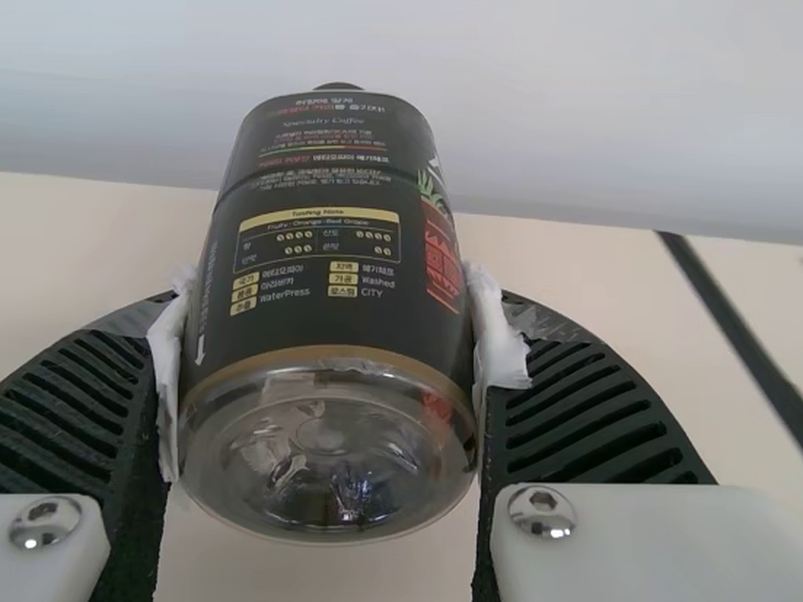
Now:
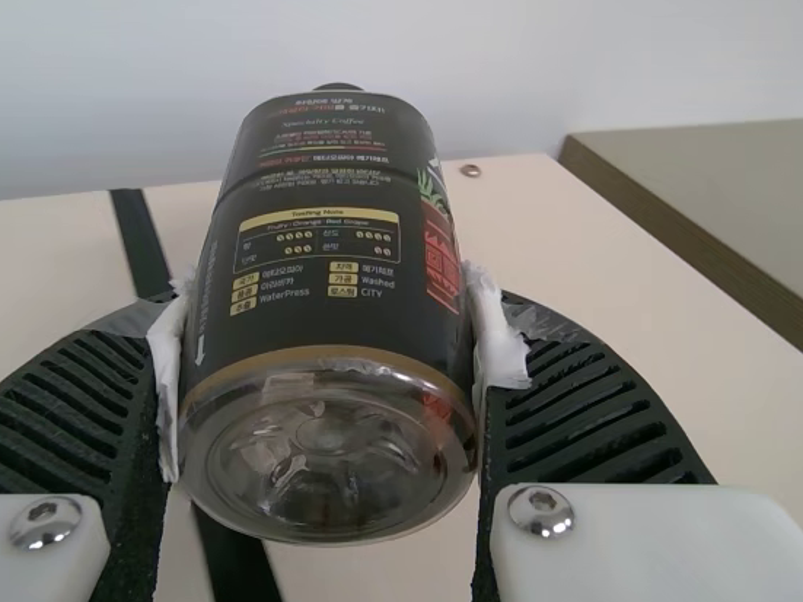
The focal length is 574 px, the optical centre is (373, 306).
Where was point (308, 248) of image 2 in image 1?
moved
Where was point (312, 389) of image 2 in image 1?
moved
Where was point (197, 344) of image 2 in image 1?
on the gripper
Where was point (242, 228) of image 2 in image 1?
on the gripper
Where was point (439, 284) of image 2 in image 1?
on the gripper
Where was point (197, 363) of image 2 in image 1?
on the gripper
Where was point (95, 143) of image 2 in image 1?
[631, 177]
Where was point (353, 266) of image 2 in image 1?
moved
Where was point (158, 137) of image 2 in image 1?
[681, 181]
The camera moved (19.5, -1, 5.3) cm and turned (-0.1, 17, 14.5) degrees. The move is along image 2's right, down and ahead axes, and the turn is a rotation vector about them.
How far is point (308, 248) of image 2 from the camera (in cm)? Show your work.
In image 1: it moved, so can't triangulate
Estimated depth ≈ 10.2 cm
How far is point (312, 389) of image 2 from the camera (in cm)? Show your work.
In image 1: it moved, so can't triangulate
Estimated depth ≈ 9.0 cm
